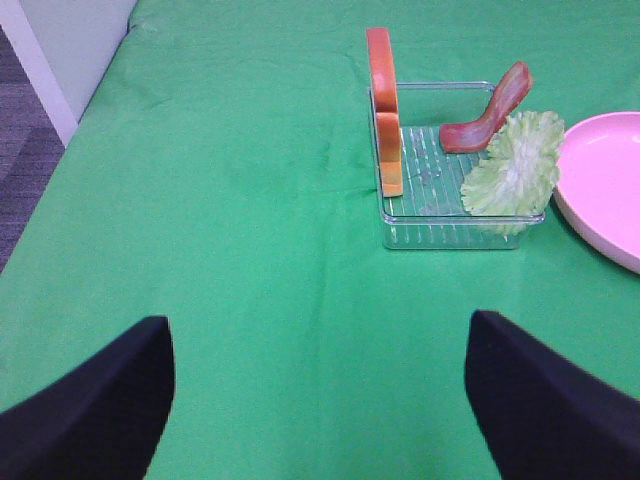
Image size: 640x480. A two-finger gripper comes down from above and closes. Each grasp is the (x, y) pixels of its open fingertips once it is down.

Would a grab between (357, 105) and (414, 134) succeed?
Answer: No

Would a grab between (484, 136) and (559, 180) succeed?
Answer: No

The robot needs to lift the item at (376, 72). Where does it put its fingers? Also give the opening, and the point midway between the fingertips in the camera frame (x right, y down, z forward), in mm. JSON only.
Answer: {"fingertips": [[476, 147], [566, 167]], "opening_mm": 75, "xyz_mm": [178, -53, 436]}

